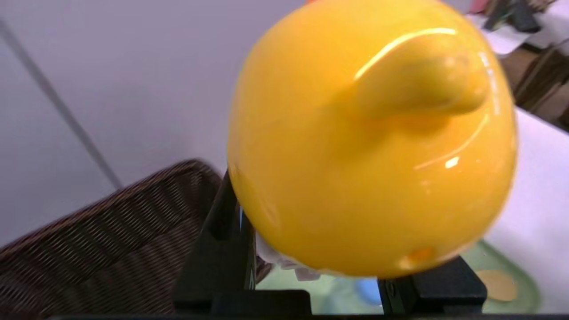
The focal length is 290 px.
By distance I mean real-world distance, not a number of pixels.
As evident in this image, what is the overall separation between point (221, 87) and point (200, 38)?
71mm

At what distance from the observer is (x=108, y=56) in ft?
0.880

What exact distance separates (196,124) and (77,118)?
0.440 feet

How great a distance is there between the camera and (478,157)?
0.209 feet

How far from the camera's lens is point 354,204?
6.4 centimetres

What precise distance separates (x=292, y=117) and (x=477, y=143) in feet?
0.137

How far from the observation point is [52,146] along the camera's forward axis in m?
0.289

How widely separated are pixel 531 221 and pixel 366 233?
576 mm

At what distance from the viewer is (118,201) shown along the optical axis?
0.367m

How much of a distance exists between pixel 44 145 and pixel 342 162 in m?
0.336

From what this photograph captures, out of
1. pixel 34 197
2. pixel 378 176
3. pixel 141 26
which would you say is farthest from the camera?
pixel 34 197

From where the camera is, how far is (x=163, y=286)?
389 mm

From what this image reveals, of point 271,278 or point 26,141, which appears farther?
point 271,278

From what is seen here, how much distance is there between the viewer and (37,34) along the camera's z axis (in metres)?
0.227

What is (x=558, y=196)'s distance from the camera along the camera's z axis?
1.668 ft

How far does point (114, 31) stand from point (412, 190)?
0.968ft

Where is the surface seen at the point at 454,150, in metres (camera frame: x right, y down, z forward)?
(0.037, -0.003, 0.062)

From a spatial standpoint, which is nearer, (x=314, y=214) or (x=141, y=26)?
(x=314, y=214)

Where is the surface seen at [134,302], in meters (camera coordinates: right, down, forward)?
(-0.198, 0.186, 0.374)

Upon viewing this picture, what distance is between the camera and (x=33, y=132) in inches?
10.63

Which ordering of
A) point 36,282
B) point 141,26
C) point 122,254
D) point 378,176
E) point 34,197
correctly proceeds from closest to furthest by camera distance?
point 378,176 → point 141,26 → point 34,197 → point 36,282 → point 122,254

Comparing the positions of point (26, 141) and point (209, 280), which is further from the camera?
point (26, 141)

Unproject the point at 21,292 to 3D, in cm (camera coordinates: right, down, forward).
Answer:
(-31.5, 15.7, 34.2)
